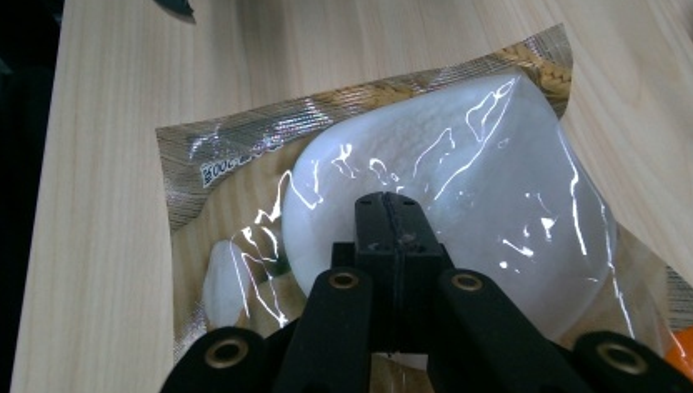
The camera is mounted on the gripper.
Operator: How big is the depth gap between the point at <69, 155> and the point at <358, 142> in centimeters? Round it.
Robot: 3cm
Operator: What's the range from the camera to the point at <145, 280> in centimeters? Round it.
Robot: 12cm
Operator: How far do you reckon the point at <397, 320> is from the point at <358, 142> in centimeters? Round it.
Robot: 6cm
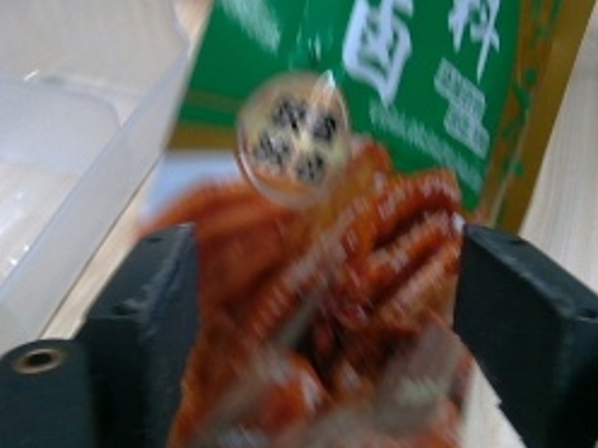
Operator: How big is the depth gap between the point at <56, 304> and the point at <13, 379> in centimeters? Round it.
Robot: 19cm
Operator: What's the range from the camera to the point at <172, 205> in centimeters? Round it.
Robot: 13cm
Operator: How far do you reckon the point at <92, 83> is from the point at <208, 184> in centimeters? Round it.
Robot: 27cm
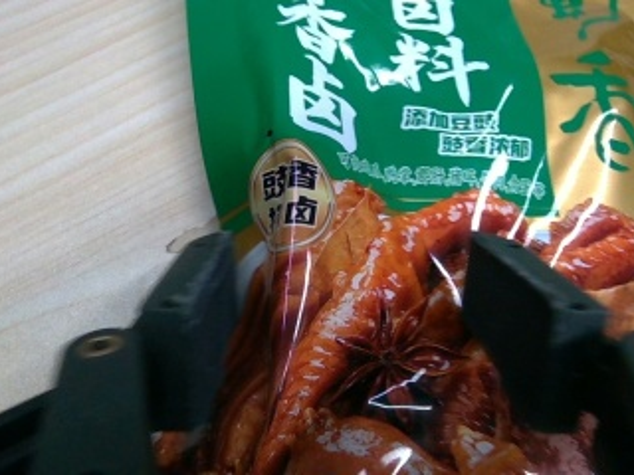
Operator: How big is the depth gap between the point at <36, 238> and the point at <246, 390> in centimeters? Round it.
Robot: 3cm
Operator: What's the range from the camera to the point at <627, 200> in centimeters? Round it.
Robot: 11cm
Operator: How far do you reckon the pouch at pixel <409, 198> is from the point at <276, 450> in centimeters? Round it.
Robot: 7cm
